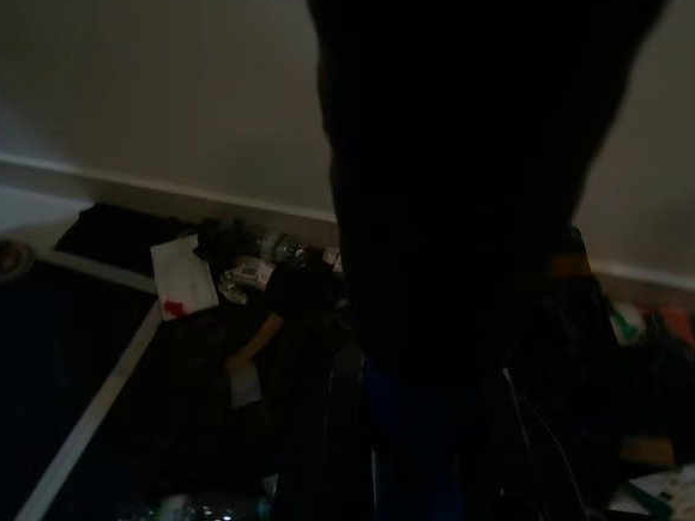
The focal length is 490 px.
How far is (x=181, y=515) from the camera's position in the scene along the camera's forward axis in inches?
25.39

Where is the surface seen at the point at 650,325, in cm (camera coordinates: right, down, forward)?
(50.4, 10.8, 79.2)

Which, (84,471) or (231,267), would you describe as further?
(231,267)

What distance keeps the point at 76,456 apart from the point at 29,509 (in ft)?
0.266

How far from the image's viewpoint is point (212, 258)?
933 mm

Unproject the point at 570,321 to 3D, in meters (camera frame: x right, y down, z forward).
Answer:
(0.341, 0.093, 0.731)

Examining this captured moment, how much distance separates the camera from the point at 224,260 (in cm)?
93.7

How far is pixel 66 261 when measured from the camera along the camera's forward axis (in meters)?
0.989

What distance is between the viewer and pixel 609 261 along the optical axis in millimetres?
817

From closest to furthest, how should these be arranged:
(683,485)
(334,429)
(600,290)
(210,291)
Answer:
(334,429), (683,485), (600,290), (210,291)

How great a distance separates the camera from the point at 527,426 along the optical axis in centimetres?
7.2

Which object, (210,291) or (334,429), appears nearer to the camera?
(334,429)

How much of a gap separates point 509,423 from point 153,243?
102.9cm

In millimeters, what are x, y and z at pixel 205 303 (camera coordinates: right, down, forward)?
(-256, 78, 895)

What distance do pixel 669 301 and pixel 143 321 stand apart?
0.926 m

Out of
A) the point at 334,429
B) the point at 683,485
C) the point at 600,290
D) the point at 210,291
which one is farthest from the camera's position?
the point at 210,291

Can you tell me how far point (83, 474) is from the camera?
738 mm

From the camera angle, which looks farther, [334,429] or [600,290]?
[600,290]

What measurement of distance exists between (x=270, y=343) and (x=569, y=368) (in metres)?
0.485

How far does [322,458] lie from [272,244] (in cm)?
88.9

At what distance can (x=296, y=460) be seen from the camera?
0.068 metres

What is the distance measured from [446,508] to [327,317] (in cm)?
78.1

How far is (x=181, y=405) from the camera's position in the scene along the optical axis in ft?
2.524
